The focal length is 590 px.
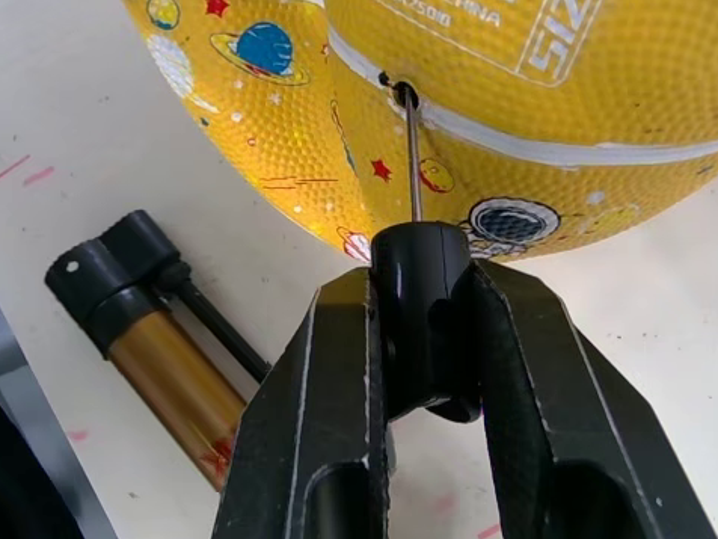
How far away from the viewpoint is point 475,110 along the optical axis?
9.9 centimetres

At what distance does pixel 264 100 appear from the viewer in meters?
0.152

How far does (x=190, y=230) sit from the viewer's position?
234 mm

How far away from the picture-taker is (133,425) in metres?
0.241

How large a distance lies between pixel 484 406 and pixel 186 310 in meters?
0.164

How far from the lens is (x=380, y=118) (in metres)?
0.115

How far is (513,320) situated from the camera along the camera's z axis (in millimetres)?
76

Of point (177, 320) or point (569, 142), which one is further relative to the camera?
point (177, 320)

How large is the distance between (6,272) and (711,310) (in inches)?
10.86

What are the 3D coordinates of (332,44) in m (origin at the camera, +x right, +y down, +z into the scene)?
(-0.006, -0.048, 0.124)

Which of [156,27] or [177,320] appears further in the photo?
[177,320]

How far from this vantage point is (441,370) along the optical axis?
89mm

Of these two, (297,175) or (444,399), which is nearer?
(444,399)

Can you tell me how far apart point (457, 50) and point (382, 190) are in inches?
1.67

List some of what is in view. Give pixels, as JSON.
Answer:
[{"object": "needle", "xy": [415, 169]}]

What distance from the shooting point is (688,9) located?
0.264ft

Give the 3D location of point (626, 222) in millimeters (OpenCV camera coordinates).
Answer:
(56, -10, 123)

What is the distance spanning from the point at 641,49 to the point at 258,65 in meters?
0.093
